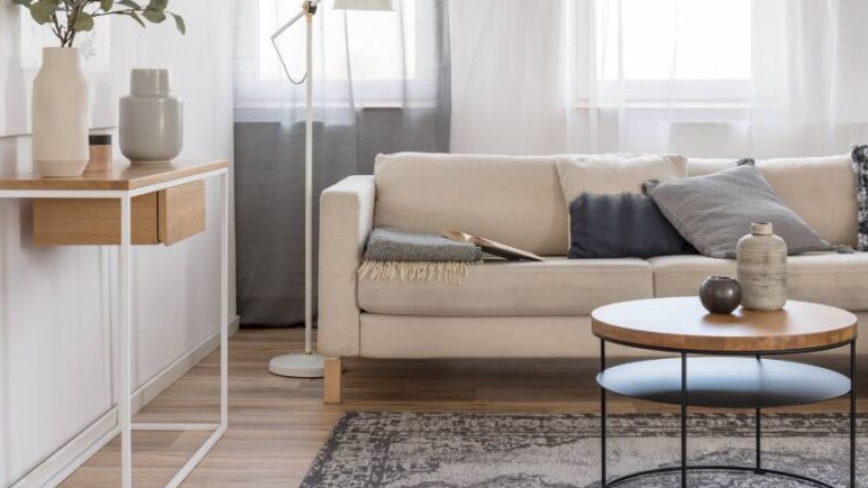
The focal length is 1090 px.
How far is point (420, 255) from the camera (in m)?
3.467
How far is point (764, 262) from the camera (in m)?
2.660
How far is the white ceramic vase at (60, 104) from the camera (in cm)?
247.3
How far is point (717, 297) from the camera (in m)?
2.609
